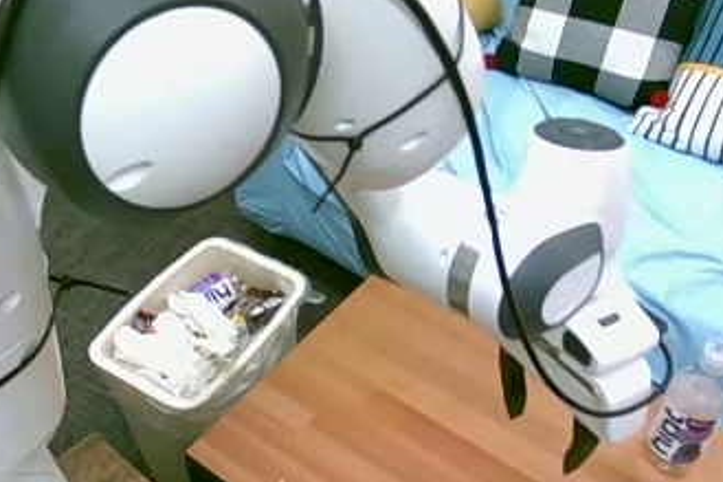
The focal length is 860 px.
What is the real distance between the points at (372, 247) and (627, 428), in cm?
26.4
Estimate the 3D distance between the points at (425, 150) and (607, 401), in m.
0.350
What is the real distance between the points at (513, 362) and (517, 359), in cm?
0.9
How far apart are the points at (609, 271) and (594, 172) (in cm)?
10.5
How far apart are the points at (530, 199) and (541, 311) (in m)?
0.080
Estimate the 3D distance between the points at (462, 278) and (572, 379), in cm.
19.0
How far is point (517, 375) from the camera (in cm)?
84.5
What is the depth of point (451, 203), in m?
0.634
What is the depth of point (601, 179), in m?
0.618
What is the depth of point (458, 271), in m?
0.615
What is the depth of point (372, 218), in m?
0.643
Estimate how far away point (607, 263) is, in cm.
68.0
